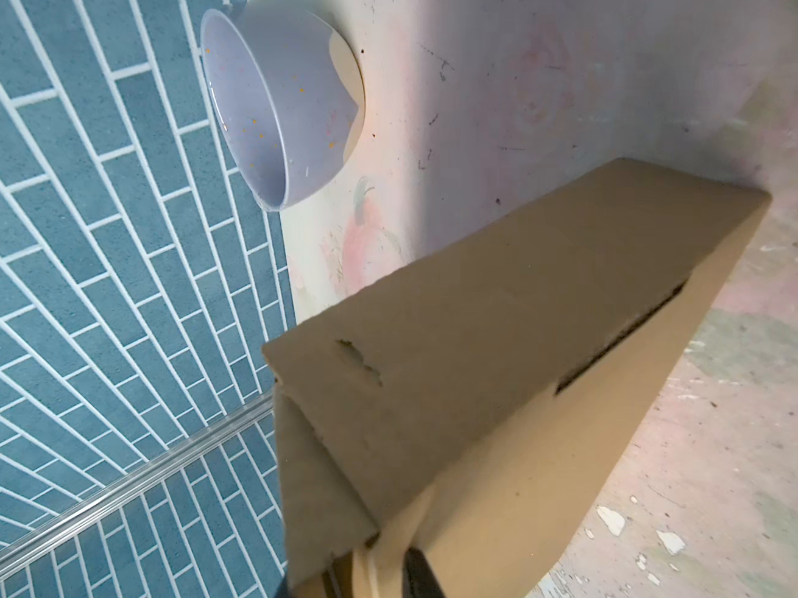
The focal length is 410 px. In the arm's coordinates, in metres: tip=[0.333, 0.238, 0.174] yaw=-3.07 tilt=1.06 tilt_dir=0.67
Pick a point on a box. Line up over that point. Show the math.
Box: pixel (518, 346)
Going straight down, the gripper lands at: (722, 271)
Offset right in the image ≈ -0.011 m
Offset up in the image ≈ 0.026 m (as if seen from straight overhead; perspective puts the point's pixel below the landing spot)
Image right, in the arm's axes = (cos(yaw), sin(yaw)) = (cos(-3.07), sin(-3.07)) = (-0.997, -0.072)
Image up, in the arm's axes = (-sin(yaw), cos(yaw)) = (0.072, -0.997)
Move = offset right × image right + offset up × image up = -0.011 × (-0.997, -0.072) + 0.026 × (0.072, -0.997) = (0.013, -0.025) m
Goal = tip + move = (0.333, 0.238) + (0.013, -0.025) = (0.346, 0.213) m
Distance to move = √(0.013² + (-0.025)²) = 0.028 m
Lined up before moving (within 0.02 m)? 0.028 ≥ 0.02, so no
